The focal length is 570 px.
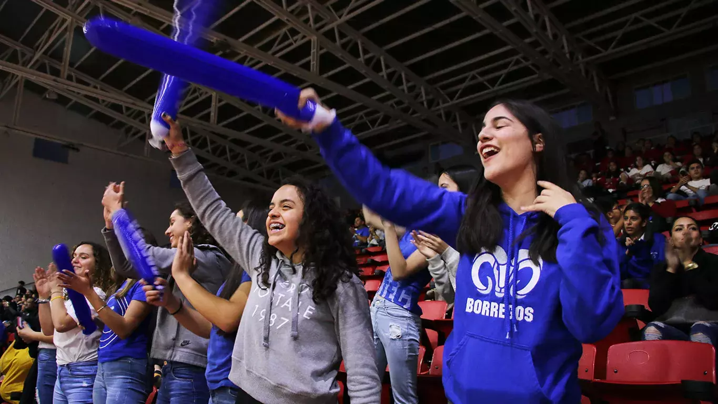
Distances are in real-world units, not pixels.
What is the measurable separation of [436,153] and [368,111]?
246 centimetres

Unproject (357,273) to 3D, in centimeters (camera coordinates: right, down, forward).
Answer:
(0, 22, 178)

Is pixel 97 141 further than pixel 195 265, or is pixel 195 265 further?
pixel 97 141

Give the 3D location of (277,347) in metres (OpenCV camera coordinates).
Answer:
(-0.22, 0.40, 1.54)

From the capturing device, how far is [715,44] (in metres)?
10.3

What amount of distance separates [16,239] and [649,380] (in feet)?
44.9

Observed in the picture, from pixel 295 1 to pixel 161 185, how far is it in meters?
8.42

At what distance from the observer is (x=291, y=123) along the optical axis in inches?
45.8

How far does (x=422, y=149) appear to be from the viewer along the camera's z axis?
14422 millimetres

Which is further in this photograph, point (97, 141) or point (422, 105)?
point (97, 141)

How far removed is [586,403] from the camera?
2387 millimetres

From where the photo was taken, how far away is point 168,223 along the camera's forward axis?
15.3m

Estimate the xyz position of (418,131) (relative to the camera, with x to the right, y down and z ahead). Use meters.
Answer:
(1.46, -1.73, 13.84)

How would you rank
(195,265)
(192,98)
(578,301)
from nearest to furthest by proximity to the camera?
(578,301)
(195,265)
(192,98)

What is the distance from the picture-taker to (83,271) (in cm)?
303

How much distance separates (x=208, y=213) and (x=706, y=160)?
858cm

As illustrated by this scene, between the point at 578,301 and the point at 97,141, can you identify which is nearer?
the point at 578,301

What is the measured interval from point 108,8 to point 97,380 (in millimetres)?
8236

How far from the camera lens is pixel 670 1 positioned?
8867 mm

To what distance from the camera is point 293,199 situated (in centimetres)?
182

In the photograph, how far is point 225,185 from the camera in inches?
653

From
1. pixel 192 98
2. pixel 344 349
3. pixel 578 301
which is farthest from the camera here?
pixel 192 98

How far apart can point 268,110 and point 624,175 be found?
24.4 ft
